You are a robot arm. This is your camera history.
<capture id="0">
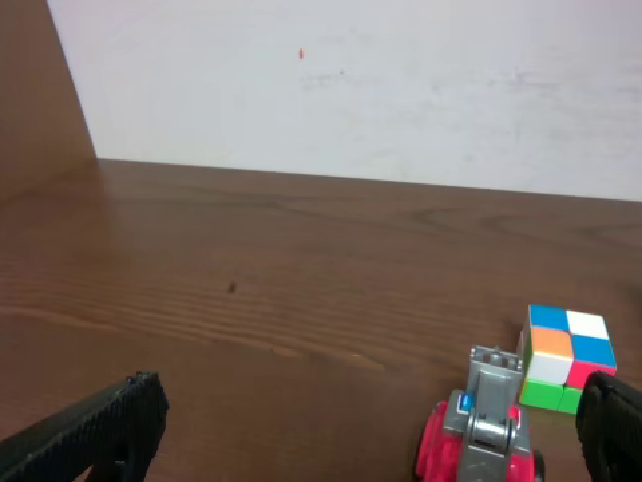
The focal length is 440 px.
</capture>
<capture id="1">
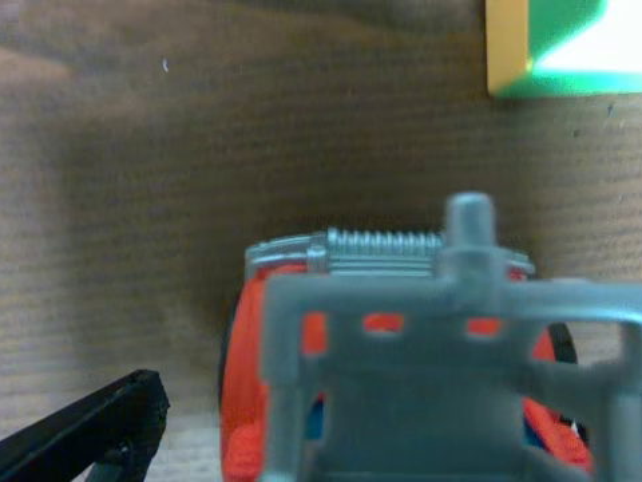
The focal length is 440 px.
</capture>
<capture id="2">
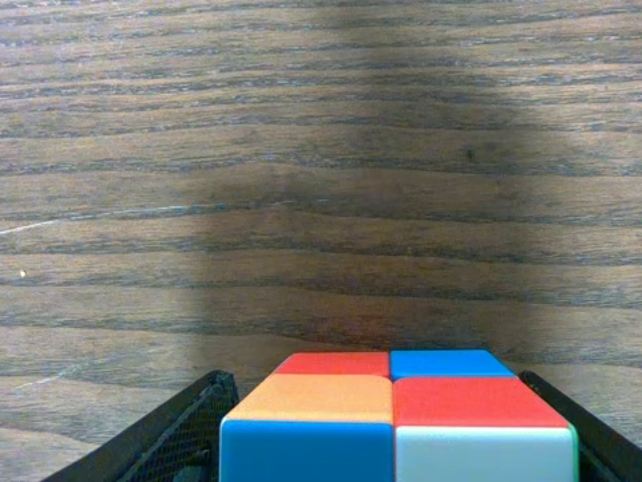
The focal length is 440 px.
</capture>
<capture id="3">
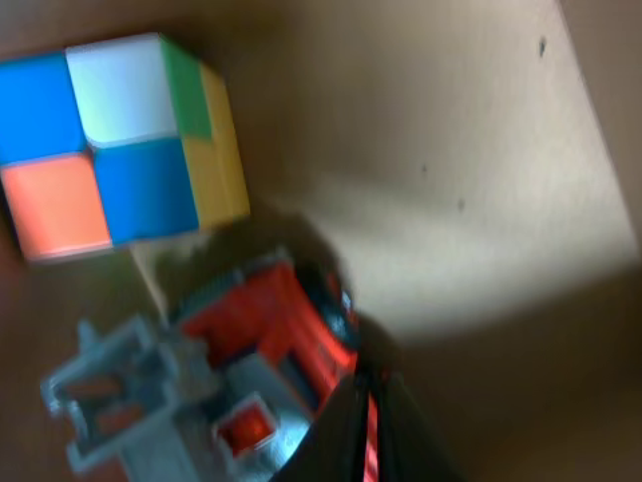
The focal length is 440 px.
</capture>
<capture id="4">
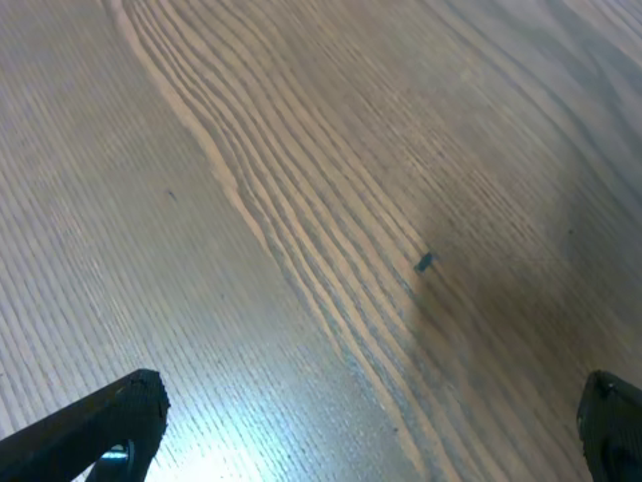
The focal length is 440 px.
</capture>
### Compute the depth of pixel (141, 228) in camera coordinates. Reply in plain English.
The scene depth at pixel (141, 228) is 29.2 cm.

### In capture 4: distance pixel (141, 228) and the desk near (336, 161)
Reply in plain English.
The segment joining pixel (141, 228) and the desk near (336, 161) has a length of 13.4 cm.

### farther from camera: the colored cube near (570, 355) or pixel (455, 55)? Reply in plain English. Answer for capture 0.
Between the colored cube near (570, 355) and pixel (455, 55), the greater distance from the camera belongs to pixel (455, 55).

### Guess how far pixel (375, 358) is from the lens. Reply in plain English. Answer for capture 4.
Pixel (375, 358) appears at a camera distance of 25.1 cm.

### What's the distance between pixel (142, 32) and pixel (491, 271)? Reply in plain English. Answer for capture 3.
Measured in 3D, the distance from pixel (142, 32) to pixel (491, 271) is 15.4 cm.

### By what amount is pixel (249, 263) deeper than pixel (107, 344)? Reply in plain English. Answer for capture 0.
Pixel (249, 263) sits deeper in the scene than pixel (107, 344), by 9.1 cm.

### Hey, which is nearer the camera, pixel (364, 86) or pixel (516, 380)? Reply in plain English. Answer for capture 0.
For pixel (364, 86) versus pixel (516, 380), closer to the camera is pixel (516, 380).

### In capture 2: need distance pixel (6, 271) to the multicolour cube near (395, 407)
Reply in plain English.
Going straight from pixel (6, 271) to the multicolour cube near (395, 407) covers 11.3 cm.

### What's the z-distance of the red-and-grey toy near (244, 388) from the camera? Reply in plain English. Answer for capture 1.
In camera coordinates, the red-and-grey toy near (244, 388) has a depth of 8.5 cm.

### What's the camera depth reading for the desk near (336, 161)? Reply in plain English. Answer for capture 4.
Measured from the camera, the desk near (336, 161) is 29.1 cm away.

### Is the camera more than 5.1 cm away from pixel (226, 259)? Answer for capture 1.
yes

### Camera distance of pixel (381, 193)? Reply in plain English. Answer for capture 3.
The distance between the lens and pixel (381, 193) is 16.1 cm.

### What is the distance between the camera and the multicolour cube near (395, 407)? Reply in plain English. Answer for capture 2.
The multicolour cube near (395, 407) appears at a camera distance of 6.6 cm.

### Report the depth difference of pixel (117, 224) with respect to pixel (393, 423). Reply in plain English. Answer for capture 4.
Relative to the camera, pixel (117, 224) is deeper than pixel (393, 423) by 5.6 cm.

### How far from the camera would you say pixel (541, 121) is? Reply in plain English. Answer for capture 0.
The depth of pixel (541, 121) is 51.5 cm.

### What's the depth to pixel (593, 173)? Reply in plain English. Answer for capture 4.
The picture puts pixel (593, 173) at a depth of 26.8 cm.

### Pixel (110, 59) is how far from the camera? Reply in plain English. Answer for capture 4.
Pixel (110, 59) lies at roughly 33.6 cm from the camera.

